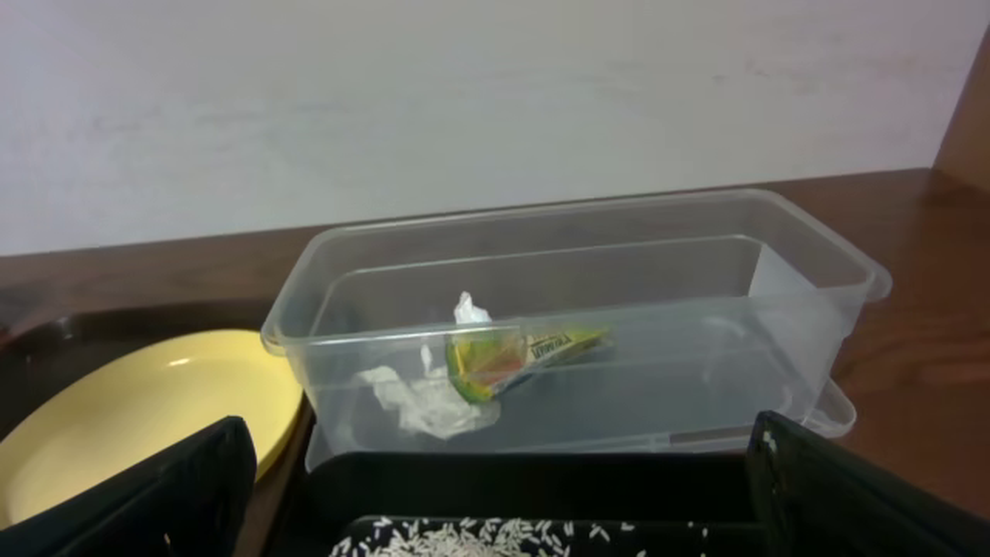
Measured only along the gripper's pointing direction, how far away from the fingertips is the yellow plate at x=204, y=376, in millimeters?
242

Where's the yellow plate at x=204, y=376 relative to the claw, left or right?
left

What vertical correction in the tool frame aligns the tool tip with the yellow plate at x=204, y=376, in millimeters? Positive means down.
158

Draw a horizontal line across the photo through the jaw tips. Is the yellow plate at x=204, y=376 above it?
yes

